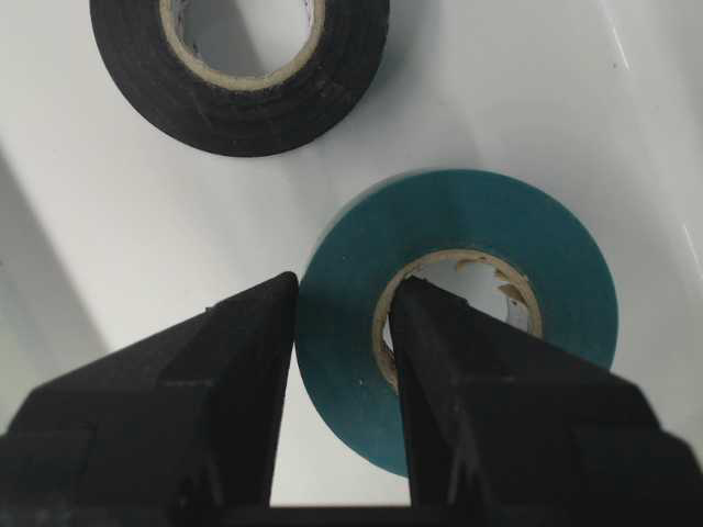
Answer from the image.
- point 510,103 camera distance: 0.193 metres.
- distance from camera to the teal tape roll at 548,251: 0.145 metres.
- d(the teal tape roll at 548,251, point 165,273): 0.099 metres.
